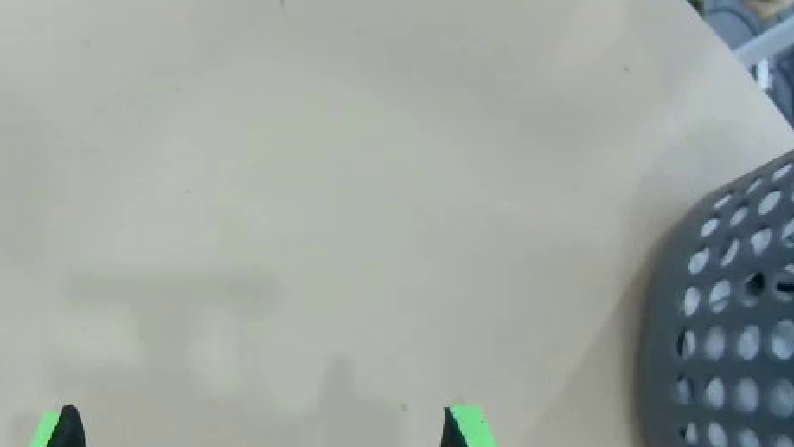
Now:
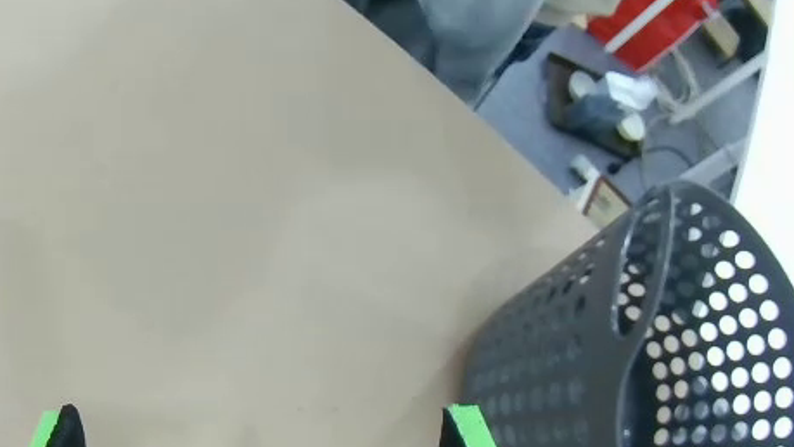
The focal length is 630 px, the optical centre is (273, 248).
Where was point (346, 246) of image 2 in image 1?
[464, 122]
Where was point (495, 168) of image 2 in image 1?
[651, 5]
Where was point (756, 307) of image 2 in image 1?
out of view
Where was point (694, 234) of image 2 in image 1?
out of view
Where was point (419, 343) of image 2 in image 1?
[582, 278]
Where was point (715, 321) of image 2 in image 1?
out of view
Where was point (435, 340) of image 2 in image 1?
[603, 271]
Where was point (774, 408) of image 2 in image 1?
out of view
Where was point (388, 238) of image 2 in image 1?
[525, 106]
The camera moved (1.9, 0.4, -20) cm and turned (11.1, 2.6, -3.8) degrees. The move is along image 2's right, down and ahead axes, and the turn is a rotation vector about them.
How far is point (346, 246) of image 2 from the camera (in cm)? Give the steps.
Match in image 1: (464, 122)
Lens distortion: too large to triangulate
Estimated depth ≈ 48.4 cm
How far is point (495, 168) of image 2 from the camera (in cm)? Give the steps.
Match in image 1: (651, 5)
Lens distortion: too large to triangulate
Estimated depth ≈ 54.4 cm
